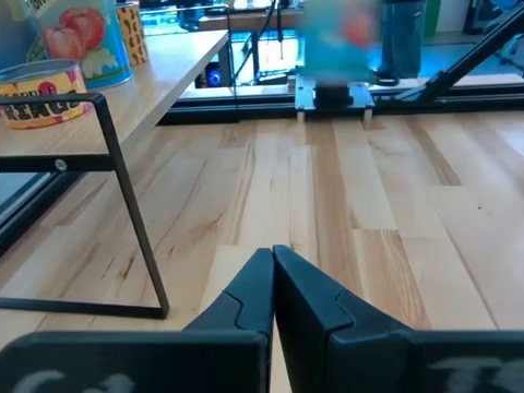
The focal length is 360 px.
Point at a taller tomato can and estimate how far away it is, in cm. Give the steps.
Pixel: (79, 25)
Endpoints: (47, 49), (119, 30)
Apparent span = √((119 - 47)² + (49 - 30)²) = 74 px
Actual span ≈ 6.2 cm
Distance from the camera = focal length × actual span / apparent span = 360 × 6.2 / 74 = 30.2 cm
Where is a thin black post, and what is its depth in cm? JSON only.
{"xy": [108, 130], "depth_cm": 19.6}
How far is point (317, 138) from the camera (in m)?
0.53
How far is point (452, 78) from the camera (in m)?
0.53
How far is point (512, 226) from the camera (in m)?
0.33
